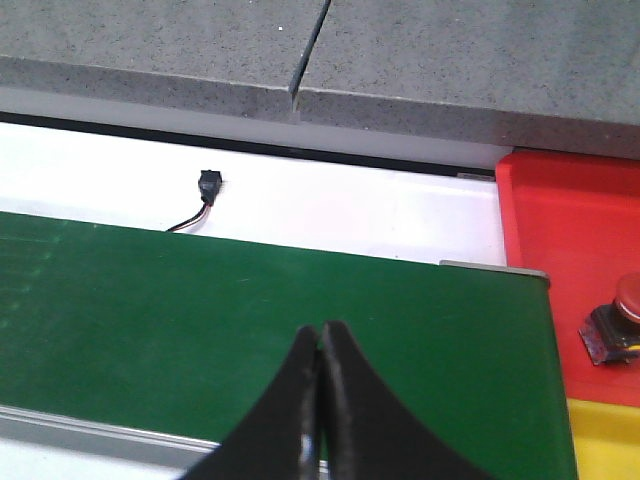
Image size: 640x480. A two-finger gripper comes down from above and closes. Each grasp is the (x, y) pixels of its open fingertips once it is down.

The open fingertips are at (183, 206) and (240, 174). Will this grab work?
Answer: No

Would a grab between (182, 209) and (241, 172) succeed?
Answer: No

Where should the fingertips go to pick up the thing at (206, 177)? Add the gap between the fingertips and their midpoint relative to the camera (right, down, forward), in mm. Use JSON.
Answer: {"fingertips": [[189, 180], [229, 195]], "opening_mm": 50, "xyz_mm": [-112, -42, 509]}

